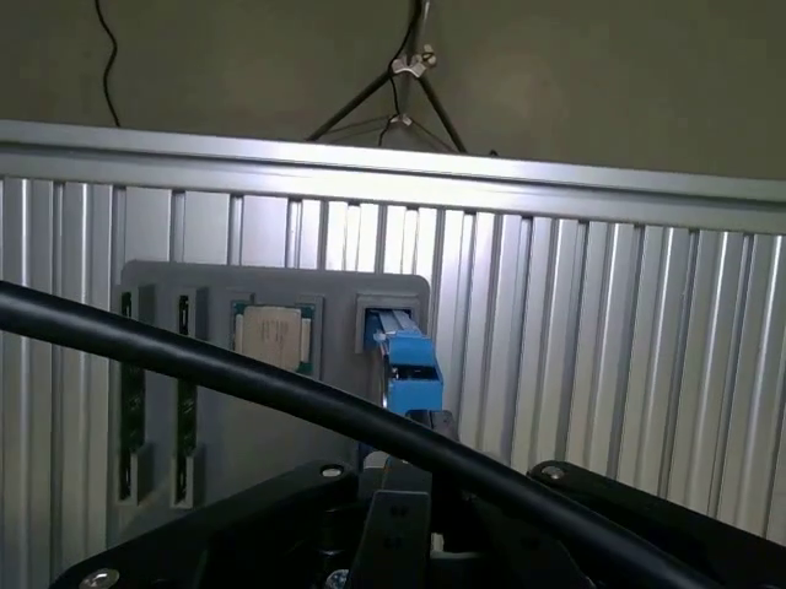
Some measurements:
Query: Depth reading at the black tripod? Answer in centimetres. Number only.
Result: 75.5
